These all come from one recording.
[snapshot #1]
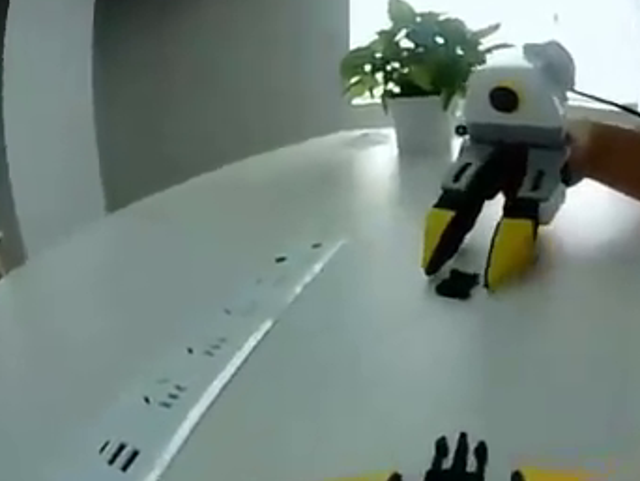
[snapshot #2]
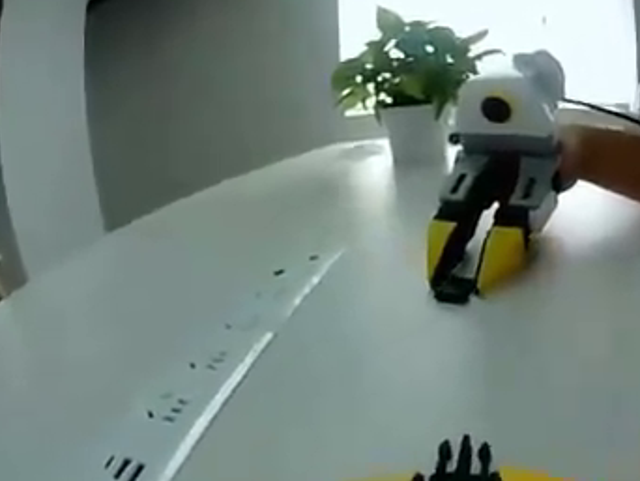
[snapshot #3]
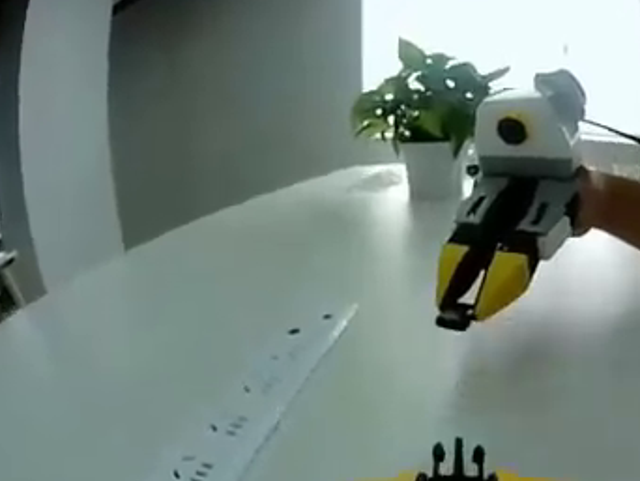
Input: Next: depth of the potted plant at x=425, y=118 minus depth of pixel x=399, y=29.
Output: Approximately -57.0in.
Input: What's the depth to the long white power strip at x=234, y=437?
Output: Approximately 8.6in.
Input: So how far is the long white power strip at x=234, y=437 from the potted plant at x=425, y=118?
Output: Approximately 27.2in.
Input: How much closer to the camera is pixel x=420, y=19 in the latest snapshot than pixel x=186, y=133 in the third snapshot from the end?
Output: 24.4in.
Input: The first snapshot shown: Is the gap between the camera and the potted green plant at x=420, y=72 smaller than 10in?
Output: Nope.
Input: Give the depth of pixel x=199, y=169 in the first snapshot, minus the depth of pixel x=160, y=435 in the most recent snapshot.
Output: 101.5in.
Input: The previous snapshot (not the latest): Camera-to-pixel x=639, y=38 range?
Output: Approximately 59.3in.
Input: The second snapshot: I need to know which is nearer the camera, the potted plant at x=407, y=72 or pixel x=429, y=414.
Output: Pixel x=429, y=414.
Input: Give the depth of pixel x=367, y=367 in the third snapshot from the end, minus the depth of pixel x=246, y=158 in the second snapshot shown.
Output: -96.0in.
